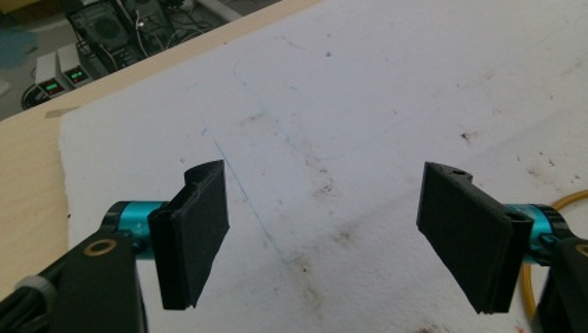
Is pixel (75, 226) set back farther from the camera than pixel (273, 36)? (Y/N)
N
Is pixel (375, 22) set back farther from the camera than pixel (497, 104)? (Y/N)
Y
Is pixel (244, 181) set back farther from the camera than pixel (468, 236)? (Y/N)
Y
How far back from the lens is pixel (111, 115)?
30.6 centimeters
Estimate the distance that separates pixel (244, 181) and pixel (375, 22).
24.2 centimeters
